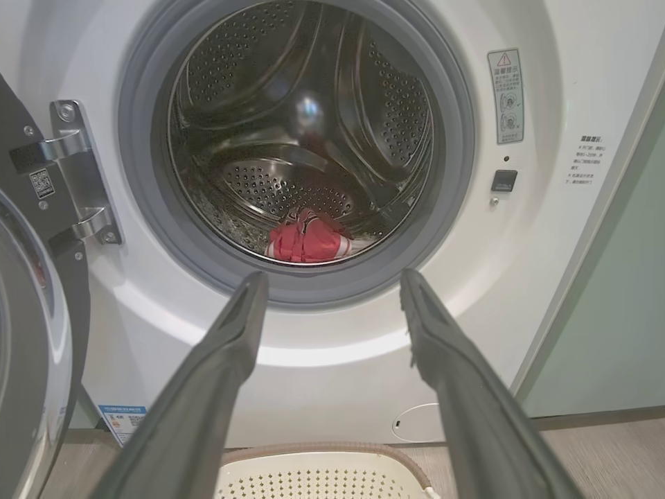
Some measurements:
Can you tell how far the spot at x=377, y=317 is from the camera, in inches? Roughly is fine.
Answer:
17 inches
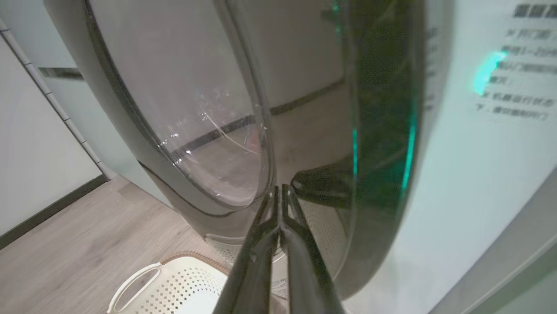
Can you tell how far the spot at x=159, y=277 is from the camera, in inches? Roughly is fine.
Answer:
18 inches
